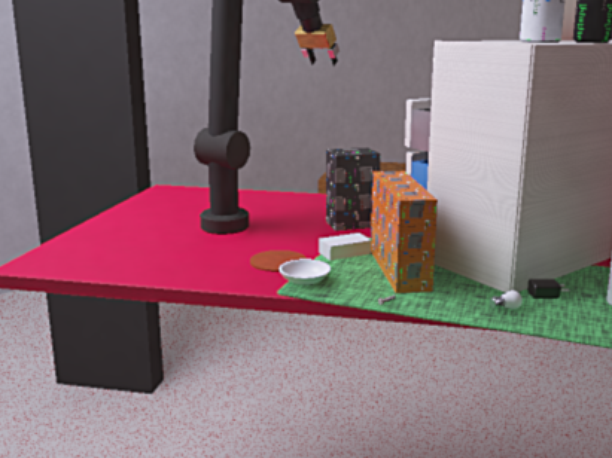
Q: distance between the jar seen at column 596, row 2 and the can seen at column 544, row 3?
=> ~108 mm
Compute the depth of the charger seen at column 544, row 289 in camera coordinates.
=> ~1003 mm
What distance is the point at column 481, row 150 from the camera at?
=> ~1027 mm
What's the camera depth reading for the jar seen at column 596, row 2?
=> ~1046 mm
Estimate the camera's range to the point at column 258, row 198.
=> ~1619 mm
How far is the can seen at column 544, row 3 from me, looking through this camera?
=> ~1013 mm
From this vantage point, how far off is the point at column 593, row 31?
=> ~1060 mm
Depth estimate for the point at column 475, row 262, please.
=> ~1081 mm
